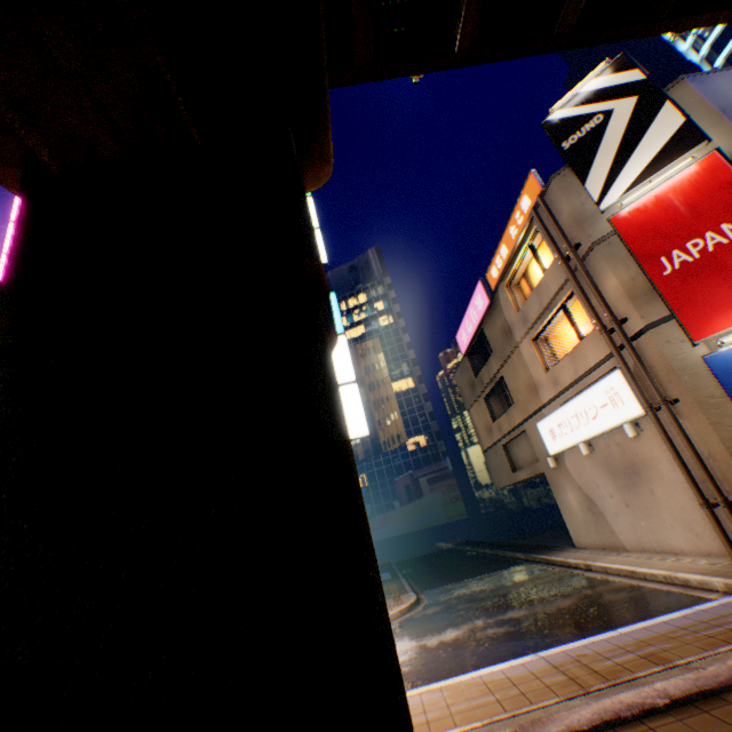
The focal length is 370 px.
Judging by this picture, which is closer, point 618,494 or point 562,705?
point 562,705

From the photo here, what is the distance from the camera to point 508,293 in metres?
17.0

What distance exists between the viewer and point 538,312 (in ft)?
48.6

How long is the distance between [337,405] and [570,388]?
13.3m

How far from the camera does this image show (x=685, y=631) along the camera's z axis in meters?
5.76

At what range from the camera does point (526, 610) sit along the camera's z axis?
31.7 ft

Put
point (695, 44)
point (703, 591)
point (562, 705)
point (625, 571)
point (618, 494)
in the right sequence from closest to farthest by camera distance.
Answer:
point (562, 705)
point (703, 591)
point (625, 571)
point (618, 494)
point (695, 44)

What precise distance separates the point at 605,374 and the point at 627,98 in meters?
8.31

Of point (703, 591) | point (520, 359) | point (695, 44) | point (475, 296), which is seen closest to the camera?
point (703, 591)

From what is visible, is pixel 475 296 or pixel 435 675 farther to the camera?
pixel 475 296

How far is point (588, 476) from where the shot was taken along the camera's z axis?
45.6 feet

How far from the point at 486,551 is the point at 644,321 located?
18.6 metres

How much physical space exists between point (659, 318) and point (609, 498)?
6.82m

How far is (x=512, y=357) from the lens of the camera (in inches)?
698

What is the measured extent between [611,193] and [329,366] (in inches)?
471

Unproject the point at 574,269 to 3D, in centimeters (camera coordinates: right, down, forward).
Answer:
(693, -321, 1216)

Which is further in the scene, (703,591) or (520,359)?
(520,359)

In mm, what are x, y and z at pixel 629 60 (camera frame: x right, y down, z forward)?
(8008, -9293, 11117)

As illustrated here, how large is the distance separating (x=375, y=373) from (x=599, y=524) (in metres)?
32.1

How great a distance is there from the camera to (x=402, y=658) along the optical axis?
8484mm

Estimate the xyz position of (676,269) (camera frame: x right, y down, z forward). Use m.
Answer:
(8.13, -2.53, 9.59)

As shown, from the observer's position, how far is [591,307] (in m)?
11.4

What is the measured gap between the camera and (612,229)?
425 inches
